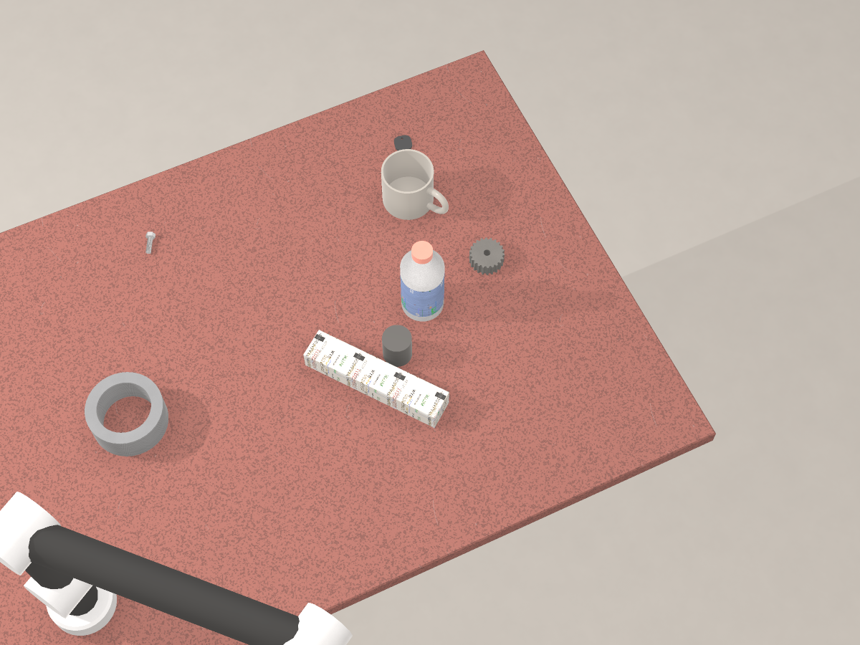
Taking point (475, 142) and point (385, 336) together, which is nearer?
point (385, 336)

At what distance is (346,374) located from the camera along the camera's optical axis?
1937mm

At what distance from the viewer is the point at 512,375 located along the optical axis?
1978mm

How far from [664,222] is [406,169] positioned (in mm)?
930

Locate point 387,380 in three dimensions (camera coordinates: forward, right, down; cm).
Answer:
(193.4, -6.0, 8.2)

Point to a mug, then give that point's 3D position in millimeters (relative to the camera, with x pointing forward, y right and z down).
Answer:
(410, 185), at (2120, -31, -212)

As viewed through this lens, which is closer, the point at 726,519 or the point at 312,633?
the point at 312,633

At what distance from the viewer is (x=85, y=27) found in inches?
122.25

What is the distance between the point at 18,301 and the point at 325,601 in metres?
0.655

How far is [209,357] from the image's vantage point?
1.991 metres

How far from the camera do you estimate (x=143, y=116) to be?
2.995m

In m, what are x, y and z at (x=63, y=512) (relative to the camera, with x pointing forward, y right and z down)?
(1.885, -0.505, 0.261)

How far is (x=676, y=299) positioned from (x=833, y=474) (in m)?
0.465

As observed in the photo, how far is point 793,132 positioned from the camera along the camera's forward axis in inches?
117.22

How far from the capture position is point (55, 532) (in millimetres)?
1592

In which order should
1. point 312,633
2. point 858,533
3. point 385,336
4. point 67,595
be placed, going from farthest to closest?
point 858,533 > point 385,336 > point 67,595 > point 312,633

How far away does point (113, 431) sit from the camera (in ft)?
6.190

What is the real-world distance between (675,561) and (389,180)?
947 millimetres
